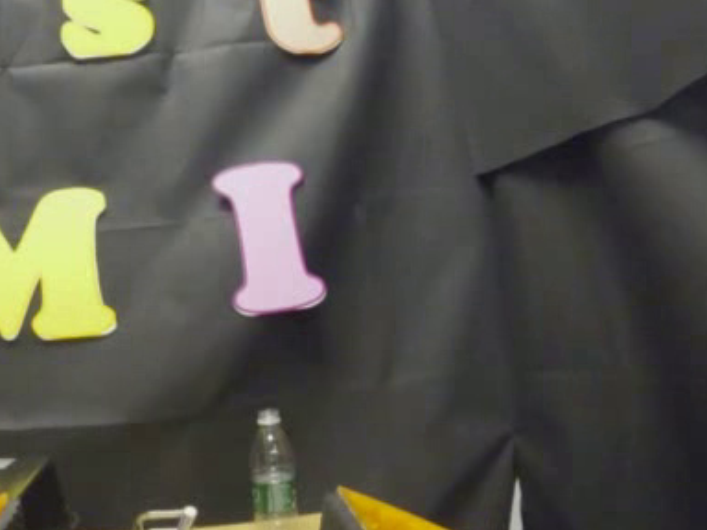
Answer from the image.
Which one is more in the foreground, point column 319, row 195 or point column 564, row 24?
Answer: point column 564, row 24
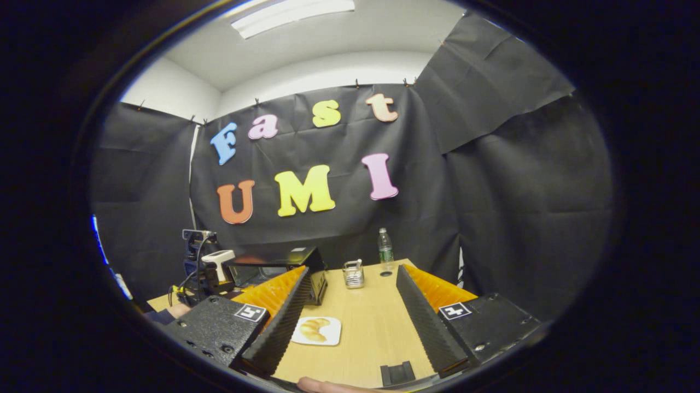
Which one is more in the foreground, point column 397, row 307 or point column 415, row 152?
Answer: point column 397, row 307
